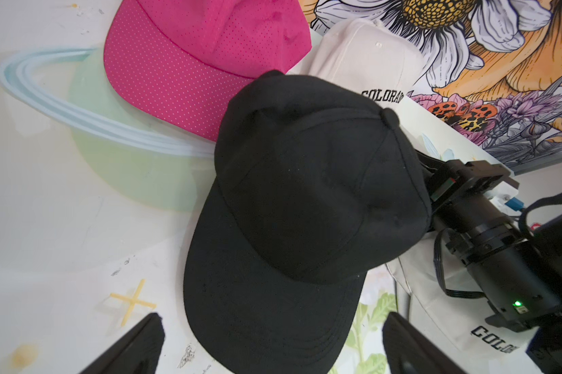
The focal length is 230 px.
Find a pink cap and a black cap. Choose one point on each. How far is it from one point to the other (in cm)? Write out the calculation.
Pink cap: pixel (186, 51), depth: about 22.3 cm
Black cap: pixel (317, 205), depth: about 14.5 cm
Offset across the image: about 17.8 cm
Depth offset = 22.3 - 14.5 = 7.8 cm
Total distance = sqrt(offset across the image^2 + depth offset^2) = sqrt(17.8^2 + 7.8^2) = 19.4 cm
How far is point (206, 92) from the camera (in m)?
0.226
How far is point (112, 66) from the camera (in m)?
0.213
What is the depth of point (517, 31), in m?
0.365
